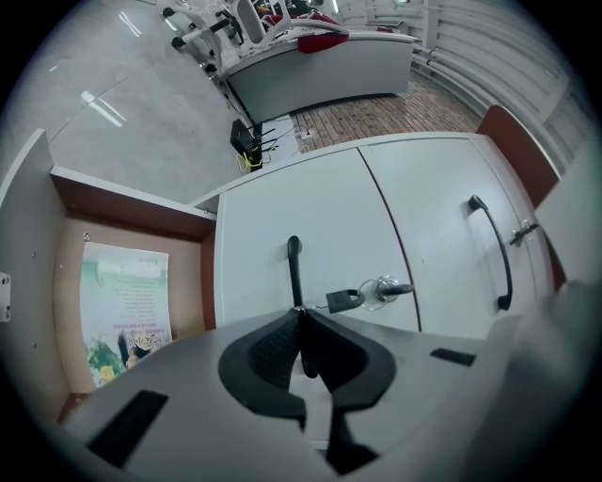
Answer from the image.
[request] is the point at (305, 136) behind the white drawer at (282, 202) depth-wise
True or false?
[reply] true
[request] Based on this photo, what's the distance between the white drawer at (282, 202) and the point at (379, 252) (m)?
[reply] approx. 0.104 meters
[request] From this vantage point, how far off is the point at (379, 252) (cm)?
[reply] approx. 10.7 centimeters
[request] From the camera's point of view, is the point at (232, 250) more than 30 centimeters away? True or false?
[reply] false
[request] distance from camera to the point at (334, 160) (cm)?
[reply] approx. 14.4 centimeters
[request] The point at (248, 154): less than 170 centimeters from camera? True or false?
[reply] true
